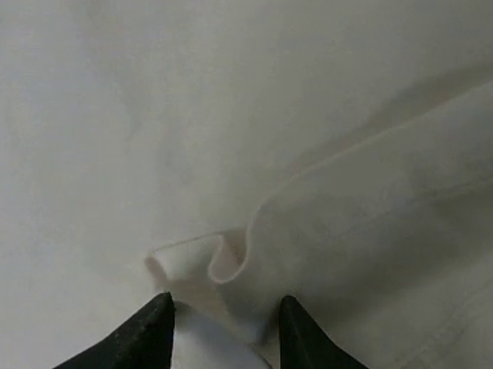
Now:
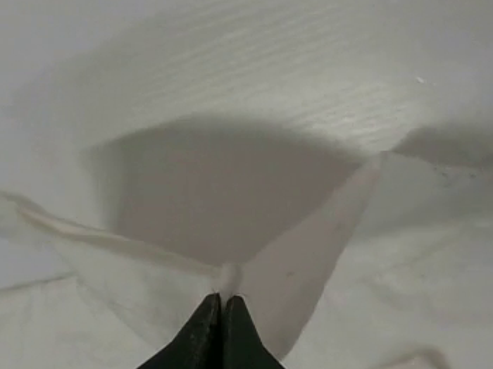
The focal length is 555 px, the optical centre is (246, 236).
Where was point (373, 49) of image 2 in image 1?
out of view
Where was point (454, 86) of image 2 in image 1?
out of view
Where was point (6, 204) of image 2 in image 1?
out of view
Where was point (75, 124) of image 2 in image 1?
out of view
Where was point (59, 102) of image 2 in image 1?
out of view
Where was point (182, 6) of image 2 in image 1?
out of view
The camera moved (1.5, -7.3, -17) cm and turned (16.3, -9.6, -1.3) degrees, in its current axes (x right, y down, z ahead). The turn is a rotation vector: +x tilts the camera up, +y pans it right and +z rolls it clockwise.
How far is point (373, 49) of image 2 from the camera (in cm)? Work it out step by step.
Match in image 1: out of view, so can't triangulate
Depth by eye ≈ 22.1 cm
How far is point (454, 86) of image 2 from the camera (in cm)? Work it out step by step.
Match in image 1: out of view, so can't triangulate
Depth by eye ≈ 21.3 cm
